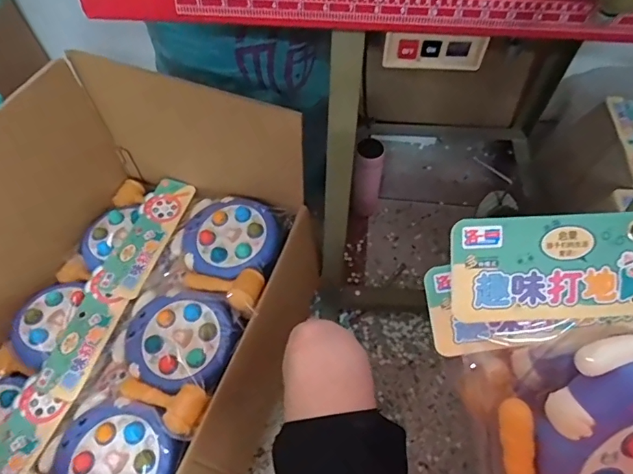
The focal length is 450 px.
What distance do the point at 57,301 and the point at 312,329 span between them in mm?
485

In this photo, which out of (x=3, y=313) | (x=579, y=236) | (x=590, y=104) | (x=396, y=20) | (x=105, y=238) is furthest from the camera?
(x=590, y=104)

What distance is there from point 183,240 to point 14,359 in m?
0.317

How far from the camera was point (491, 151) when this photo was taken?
1232mm

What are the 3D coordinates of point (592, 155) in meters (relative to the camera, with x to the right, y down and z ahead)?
(0.600, -0.177, 0.988)

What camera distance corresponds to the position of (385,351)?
964 millimetres

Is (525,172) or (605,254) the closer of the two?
(605,254)

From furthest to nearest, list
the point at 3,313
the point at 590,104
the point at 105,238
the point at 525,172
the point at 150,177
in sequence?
the point at 525,172
the point at 590,104
the point at 150,177
the point at 105,238
the point at 3,313

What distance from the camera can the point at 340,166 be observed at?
0.664 metres

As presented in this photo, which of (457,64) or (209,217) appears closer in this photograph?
(457,64)

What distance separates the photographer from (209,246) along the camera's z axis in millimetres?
724

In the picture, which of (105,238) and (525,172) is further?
(525,172)

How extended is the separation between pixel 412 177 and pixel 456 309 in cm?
97.0

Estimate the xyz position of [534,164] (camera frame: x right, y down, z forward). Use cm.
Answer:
(55.2, -18.3, 114.9)

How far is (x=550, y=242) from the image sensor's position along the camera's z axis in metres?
0.289

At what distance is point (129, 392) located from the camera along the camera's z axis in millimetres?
632

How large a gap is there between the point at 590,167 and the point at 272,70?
28.03 inches

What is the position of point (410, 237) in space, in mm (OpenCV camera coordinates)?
(228, 1, 1108)

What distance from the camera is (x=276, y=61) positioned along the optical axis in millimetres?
817

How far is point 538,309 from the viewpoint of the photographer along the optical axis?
11.62 inches

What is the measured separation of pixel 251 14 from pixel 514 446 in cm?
44.7

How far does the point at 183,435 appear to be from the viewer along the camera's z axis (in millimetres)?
579

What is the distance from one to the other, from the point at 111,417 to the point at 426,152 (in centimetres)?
99.6
